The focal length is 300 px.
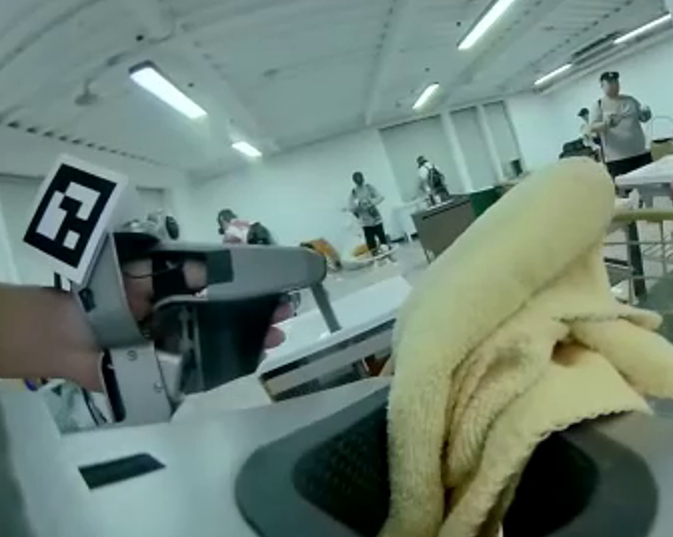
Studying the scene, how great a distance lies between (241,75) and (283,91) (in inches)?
31.47

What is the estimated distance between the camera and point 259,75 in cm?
313.3

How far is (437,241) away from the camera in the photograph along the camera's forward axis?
4.01m

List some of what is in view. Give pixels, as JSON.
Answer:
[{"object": "cloth", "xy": [503, 347]}]

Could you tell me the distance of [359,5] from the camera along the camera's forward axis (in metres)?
2.18

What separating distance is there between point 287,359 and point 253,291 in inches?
35.22

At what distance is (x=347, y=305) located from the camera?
123.9 cm

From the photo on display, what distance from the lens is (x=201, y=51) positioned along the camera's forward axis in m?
2.38

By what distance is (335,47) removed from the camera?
287.1cm

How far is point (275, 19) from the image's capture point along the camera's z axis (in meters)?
2.20

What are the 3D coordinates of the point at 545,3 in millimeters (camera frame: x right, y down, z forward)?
(2213, -3212, 2132)

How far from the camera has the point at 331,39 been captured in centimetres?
269.5

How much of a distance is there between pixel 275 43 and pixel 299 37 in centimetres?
23.8

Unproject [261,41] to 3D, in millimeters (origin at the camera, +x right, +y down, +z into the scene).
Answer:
(-857, -2032, 2485)
